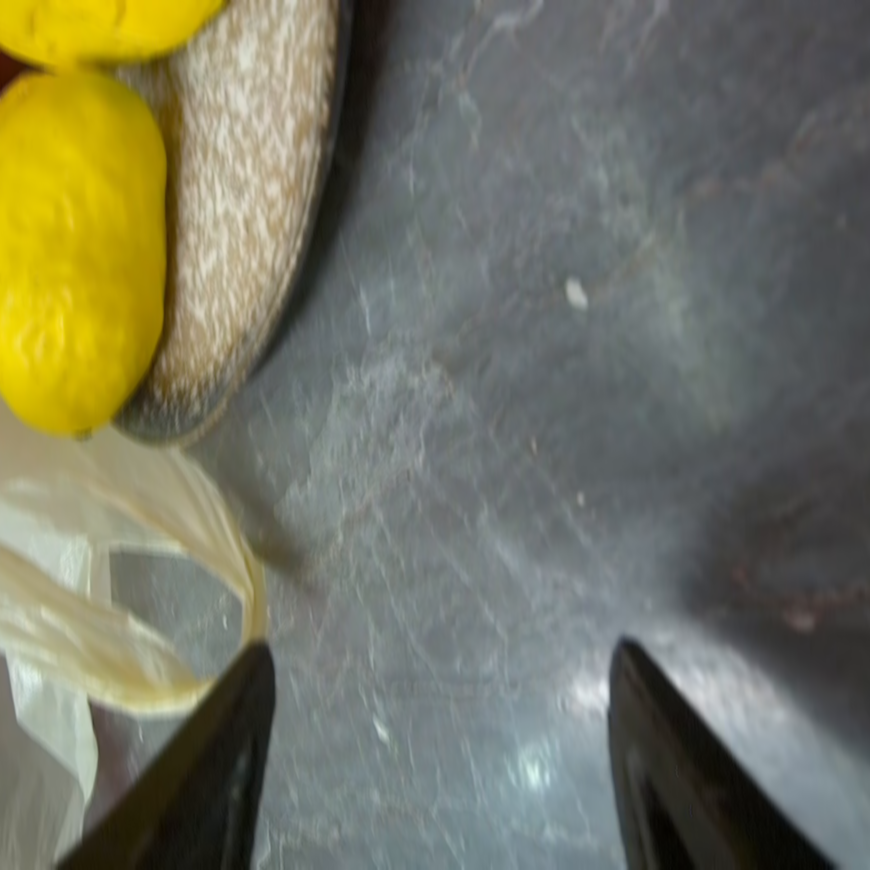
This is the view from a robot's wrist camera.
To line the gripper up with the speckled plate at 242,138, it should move 58 mm to the left and 71 mm up.
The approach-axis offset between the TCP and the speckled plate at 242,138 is 113 mm.
